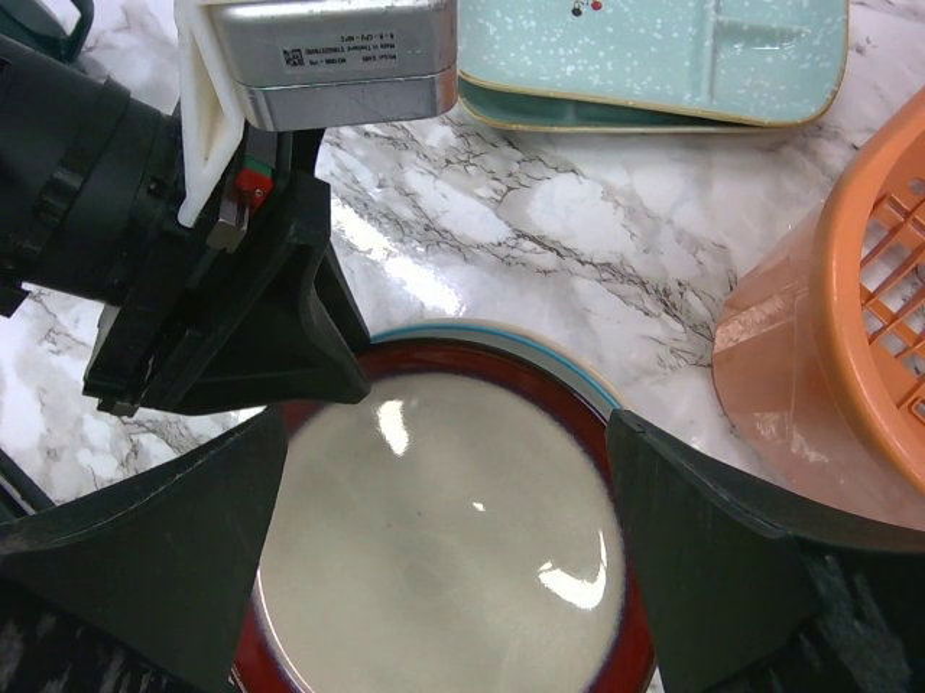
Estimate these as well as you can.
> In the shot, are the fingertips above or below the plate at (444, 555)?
above
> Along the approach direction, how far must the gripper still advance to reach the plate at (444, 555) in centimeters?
1.3
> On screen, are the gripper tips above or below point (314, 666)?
above
